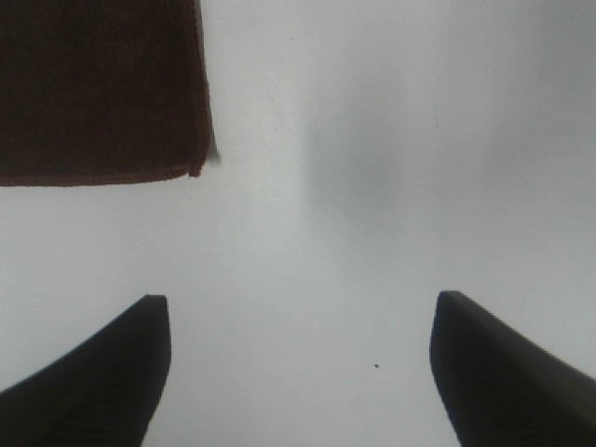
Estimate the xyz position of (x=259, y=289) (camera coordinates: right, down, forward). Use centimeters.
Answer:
(-1.8, 3.8, 21.8)

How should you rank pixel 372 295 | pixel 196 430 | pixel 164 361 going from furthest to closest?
pixel 196 430, pixel 372 295, pixel 164 361

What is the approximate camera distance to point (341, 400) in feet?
0.744

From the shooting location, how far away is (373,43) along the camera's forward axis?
0.177m

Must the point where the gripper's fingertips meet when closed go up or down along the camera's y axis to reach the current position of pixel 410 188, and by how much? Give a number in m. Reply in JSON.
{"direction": "up", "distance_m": 0.039}

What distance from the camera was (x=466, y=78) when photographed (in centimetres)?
17.5

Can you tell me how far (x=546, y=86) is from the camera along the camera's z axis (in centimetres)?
17.1

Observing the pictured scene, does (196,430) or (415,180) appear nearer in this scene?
(415,180)

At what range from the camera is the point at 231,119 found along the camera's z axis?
19.6 centimetres

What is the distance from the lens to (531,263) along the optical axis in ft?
0.623

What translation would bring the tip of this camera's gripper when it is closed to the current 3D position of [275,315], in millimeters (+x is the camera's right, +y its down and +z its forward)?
(-11, 20, 100)

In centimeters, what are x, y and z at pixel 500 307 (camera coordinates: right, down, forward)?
(8.5, 4.2, 19.8)

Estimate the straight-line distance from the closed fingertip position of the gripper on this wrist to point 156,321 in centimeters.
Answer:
3.5

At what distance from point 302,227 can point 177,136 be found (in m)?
0.067

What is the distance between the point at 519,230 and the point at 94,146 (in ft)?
0.605

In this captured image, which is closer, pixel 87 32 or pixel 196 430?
pixel 87 32

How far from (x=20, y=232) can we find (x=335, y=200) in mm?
158

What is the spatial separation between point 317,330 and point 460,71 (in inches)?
5.01

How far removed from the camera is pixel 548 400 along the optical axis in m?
0.072

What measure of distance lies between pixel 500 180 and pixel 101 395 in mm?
158

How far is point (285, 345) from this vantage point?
8.81 inches

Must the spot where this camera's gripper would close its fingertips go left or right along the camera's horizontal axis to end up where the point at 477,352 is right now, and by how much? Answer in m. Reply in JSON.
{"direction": "right", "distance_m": 0.036}

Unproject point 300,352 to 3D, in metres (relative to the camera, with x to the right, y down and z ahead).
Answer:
(0.001, 0.069, 0.223)

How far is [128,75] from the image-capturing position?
19.7cm

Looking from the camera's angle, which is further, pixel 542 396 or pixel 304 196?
pixel 304 196

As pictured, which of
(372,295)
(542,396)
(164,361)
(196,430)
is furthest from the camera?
(196,430)

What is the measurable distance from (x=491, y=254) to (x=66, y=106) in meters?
0.192
